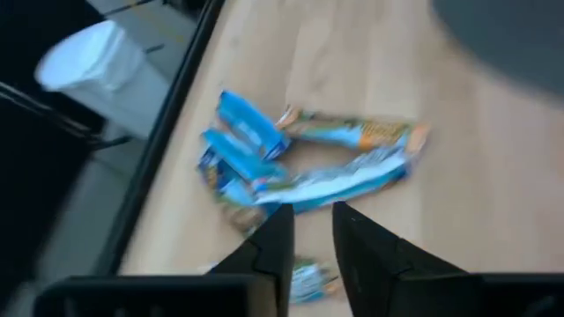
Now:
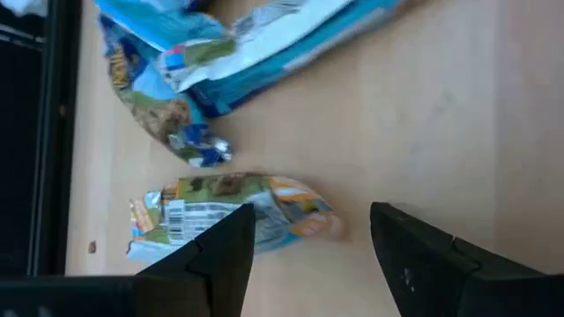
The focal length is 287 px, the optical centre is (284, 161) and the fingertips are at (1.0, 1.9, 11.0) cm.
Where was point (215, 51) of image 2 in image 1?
[284, 187]
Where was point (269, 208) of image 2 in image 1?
[313, 274]
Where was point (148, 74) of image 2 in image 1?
[233, 186]
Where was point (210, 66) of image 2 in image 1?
[280, 194]
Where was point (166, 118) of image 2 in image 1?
[250, 217]
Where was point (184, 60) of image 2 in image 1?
[265, 187]
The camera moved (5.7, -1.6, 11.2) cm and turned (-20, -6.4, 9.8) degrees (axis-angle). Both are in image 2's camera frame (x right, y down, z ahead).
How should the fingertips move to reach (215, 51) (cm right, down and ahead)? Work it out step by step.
In image 1: (284, 187)
Lens distortion: small
Without the rotation = (284, 187) rotated by (20, 6.4, -9.8) degrees = (313, 82)
Shift in x = 313 - 215 = 98 px
Pixels from centre = 313 - 284 = 29 px
Depth = (focal length × move right - pixels from centre × move ahead) / shift = (287 × 5.7 - 29 × 11.2) / 98 = (1635.9 - 324.8) / 98 = 1311.1 / 98 = 13.4 cm
Right of the camera = (x - centre x) × depth / focal length = (215 - 284) × 13.4 / 287 = -3.2 cm
Down from the camera = (y - centre y) × depth / focal length = (51 - 161) × 13.4 / 287 = -5.1 cm
Offset = (right, down, depth) - fingertips = (-3.2, -5.1, 13.4) - (1.0, 1.9, 11.0) = (-4.2, -7.0, 2.4) cm
Between the fingers? no
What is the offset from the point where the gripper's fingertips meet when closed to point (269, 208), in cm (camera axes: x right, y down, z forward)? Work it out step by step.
In image 1: (313, 274)
Lens distortion: small
Without the rotation = (313, 274) rotated by (20, 6.4, -9.8) degrees = (353, 161)
Shift in x = 353 - 269 = 84 px
Pixels from centre = 353 - 284 = 69 px
Depth = (focal length × move right - pixels from centre × move ahead) / shift = (287 × 5.7 - 69 × 11.2) / 84 = (1635.9 - 772.8) / 84 = 863.1 / 84 = 10.3 cm
Right of the camera = (x - centre x) × depth / focal length = (269 - 284) × 10.3 / 287 = -0.5 cm
Down from the camera = (y - centre y) × depth / focal length = (208 - 161) × 10.3 / 287 = 1.7 cm
Offset = (right, down, depth) - fingertips = (-0.5, 1.7, 10.3) - (1.0, 1.9, 11.0) = (-1.5, -0.2, -0.7) cm
Between the fingers? yes
